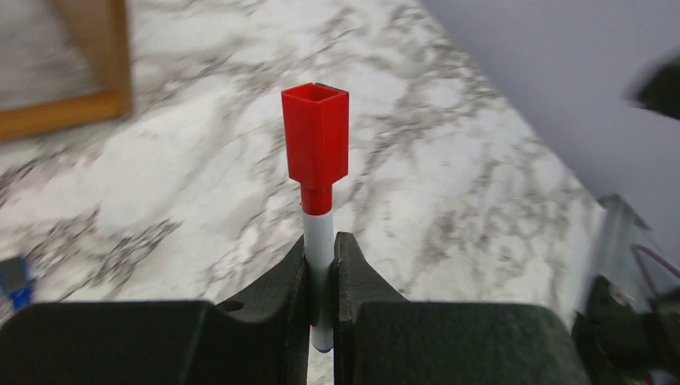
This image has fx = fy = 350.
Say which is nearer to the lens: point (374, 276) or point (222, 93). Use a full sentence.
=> Checking point (374, 276) against point (222, 93), the one with less depth is point (374, 276).
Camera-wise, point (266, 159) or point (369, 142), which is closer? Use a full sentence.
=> Between point (369, 142) and point (266, 159), the nearer to the camera turns out to be point (266, 159).
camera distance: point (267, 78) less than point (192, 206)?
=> no
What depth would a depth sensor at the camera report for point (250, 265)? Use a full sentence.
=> Point (250, 265) is at a depth of 10.9 in.
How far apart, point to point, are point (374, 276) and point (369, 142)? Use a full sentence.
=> Taking depth into account, point (374, 276) and point (369, 142) are 12.0 in apart.
